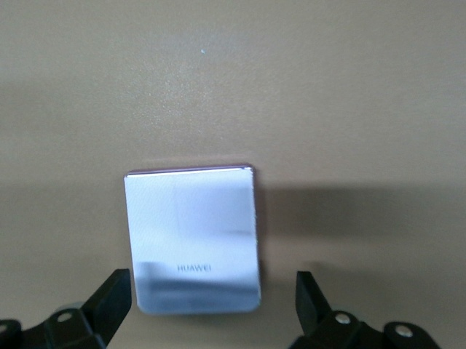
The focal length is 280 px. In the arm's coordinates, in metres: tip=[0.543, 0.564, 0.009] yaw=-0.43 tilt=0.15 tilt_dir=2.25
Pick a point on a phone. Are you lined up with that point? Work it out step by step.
Phone: pixel (193, 240)
Spot straight below the gripper: (216, 277)
Error right in the picture ≈ -0.014 m
Error up in the picture ≈ 0.022 m
Picture right, in the arm's axes = (cos(yaw), sin(yaw)) = (cos(-0.43), sin(-0.43)) = (0.909, -0.417)
Picture up, in the arm's axes = (-sin(yaw), cos(yaw)) = (0.417, 0.909)
Move = error right × picture right + error up × picture up = -0.014 × (0.909, -0.417) + 0.022 × (0.417, 0.909) = (-0.004, 0.026) m
New position = tip + move = (0.543, 0.564) + (-0.004, 0.026) = (0.539, 0.590) m
Distance to move = √((-0.004)² + 0.026²) = 0.026 m
Lined up (within 0.02 m)? 0.026 ≥ 0.02, so no
